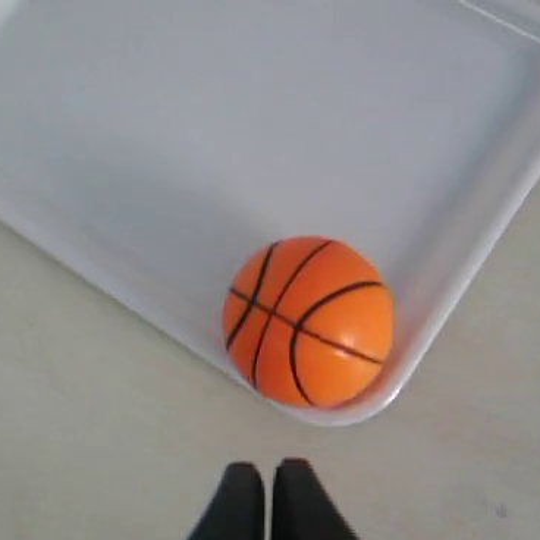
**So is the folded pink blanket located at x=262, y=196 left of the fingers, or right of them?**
No folded pink blanket in this image.

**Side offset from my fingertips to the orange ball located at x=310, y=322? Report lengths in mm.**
Right 14 mm.

